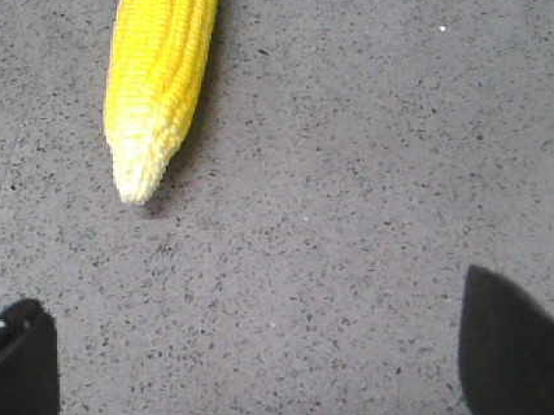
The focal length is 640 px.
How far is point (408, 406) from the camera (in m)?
0.251
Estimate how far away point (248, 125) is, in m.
0.333
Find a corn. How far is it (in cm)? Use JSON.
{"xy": [166, 11], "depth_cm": 31.9}
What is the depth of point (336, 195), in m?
0.307
